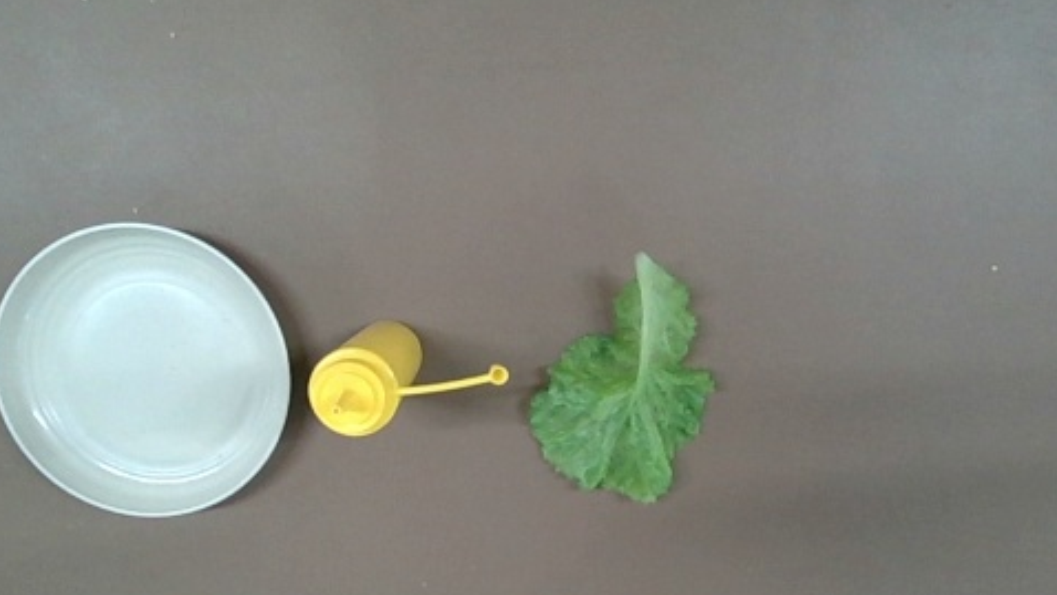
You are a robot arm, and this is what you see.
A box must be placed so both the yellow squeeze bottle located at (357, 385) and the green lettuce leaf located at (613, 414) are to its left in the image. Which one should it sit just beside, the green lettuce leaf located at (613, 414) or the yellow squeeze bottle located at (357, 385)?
the green lettuce leaf
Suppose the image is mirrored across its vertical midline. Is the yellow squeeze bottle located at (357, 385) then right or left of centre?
right
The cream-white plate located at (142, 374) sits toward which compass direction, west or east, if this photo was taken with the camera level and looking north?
west
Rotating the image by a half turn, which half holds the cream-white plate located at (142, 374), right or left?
right
